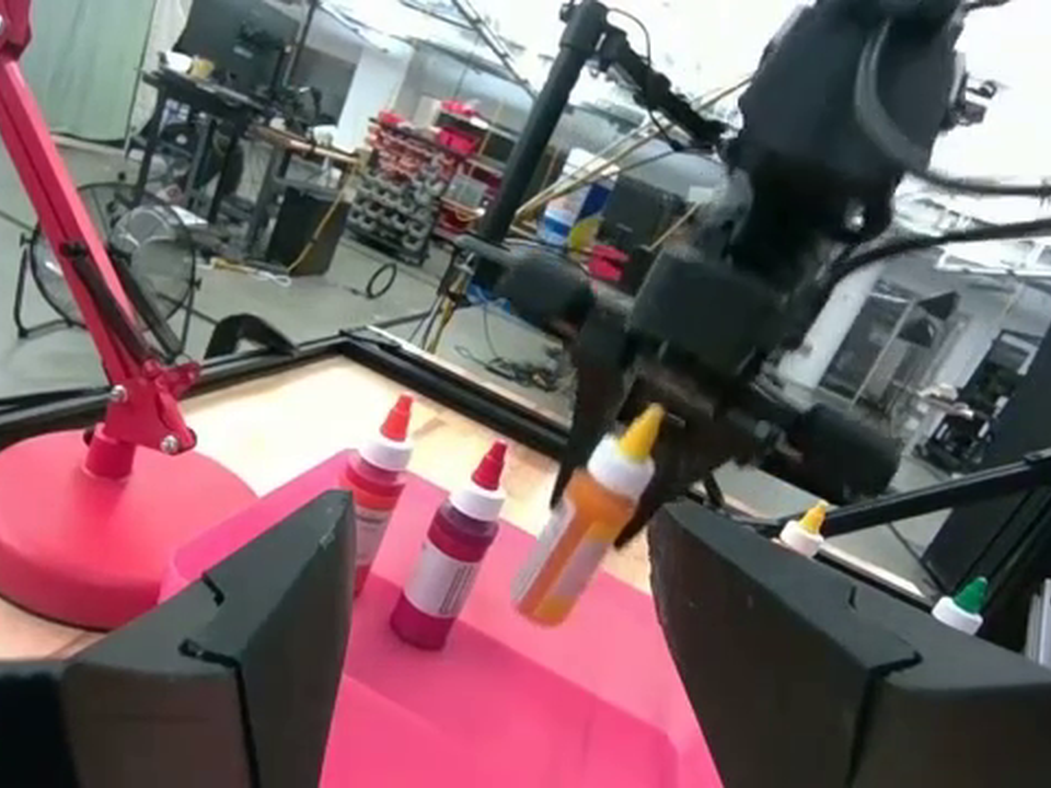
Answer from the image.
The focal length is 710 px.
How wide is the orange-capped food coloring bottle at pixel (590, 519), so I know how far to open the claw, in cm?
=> 2.9 cm.
